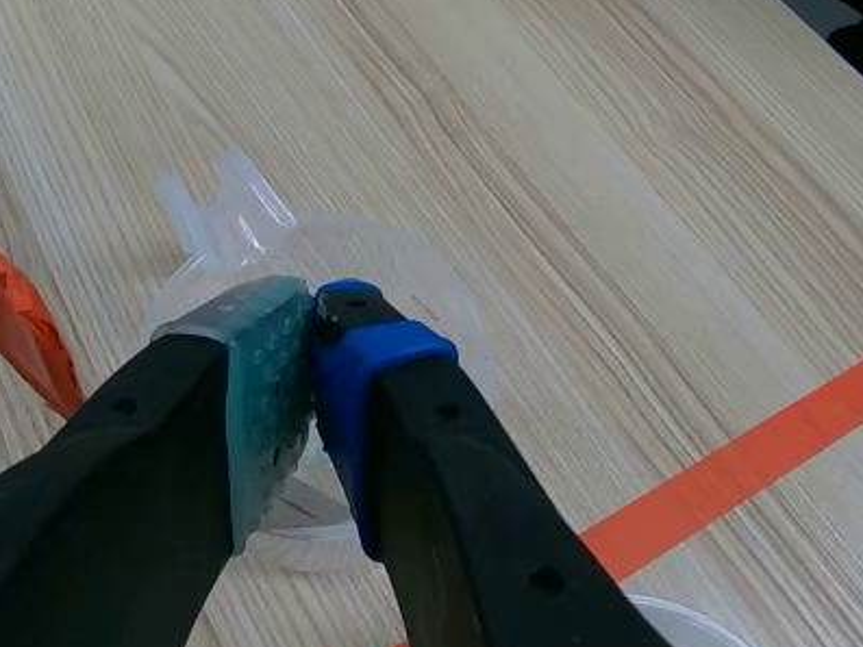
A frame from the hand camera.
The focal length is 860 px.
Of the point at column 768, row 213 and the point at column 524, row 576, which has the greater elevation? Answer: point at column 524, row 576
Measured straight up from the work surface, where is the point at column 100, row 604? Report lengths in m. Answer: 0.204
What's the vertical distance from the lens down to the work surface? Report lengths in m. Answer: 0.290
